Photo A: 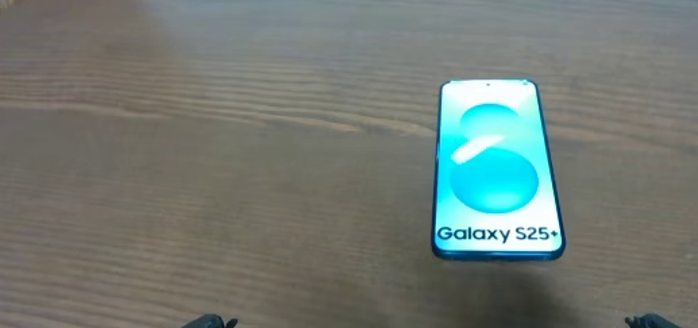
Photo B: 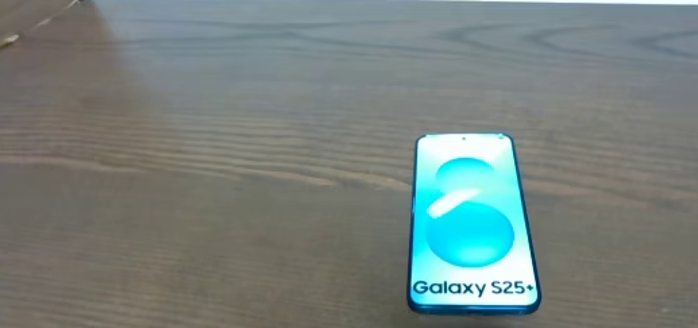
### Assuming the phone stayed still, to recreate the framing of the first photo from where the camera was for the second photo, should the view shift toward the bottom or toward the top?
toward the bottom

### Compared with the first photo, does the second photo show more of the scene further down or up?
up

